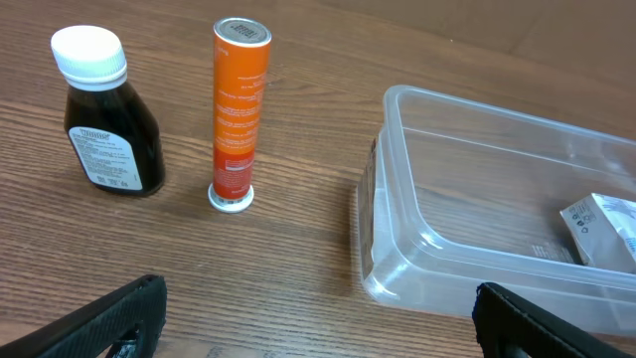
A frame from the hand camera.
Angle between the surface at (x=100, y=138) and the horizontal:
90°
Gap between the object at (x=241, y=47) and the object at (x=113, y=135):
32 mm
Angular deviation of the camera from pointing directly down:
42°
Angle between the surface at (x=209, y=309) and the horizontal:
0°
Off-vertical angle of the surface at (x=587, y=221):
1°
